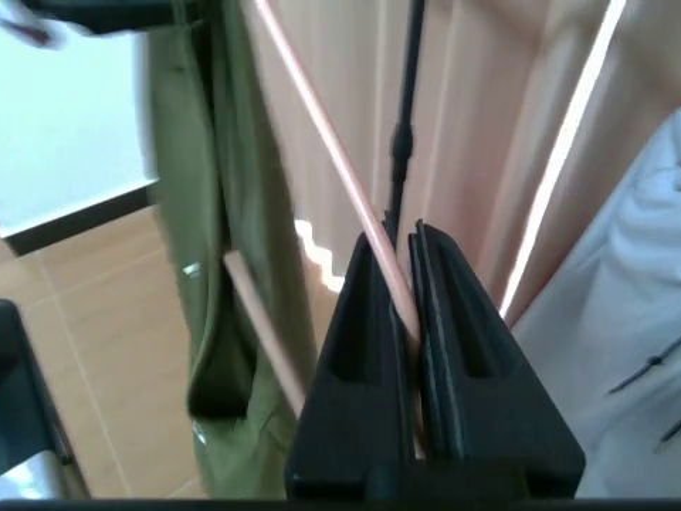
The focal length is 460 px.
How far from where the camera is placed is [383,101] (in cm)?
90.8

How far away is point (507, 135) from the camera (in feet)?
2.082

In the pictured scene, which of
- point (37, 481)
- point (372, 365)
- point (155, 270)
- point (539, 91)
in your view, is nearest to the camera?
point (372, 365)

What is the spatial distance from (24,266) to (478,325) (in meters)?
1.948

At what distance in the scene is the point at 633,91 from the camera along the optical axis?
495 millimetres

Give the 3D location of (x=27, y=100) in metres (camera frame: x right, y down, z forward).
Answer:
(-0.973, -0.485, 1.488)

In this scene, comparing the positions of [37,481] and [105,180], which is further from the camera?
[105,180]

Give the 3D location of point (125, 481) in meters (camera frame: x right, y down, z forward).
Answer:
(-0.523, 0.554, 1.149)

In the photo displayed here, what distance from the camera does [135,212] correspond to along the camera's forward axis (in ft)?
6.008

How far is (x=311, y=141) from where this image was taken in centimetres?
118.7

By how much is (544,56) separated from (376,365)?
585 mm

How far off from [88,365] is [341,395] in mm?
1523

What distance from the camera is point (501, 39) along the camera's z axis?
1.881ft

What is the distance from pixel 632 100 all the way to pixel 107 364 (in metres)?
1.432

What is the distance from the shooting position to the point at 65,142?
1.624 meters

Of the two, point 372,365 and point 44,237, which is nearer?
point 372,365

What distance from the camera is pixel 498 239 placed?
74.8 centimetres

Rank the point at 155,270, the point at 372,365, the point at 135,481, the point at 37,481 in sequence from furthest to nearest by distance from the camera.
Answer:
the point at 155,270
the point at 135,481
the point at 37,481
the point at 372,365

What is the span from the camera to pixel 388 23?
2.476 ft

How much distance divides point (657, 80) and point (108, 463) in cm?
136.7

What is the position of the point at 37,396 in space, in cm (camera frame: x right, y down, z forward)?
(-28.2, 13.2, 44.4)

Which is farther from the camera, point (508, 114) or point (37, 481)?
point (508, 114)

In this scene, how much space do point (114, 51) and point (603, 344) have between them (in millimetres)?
1655
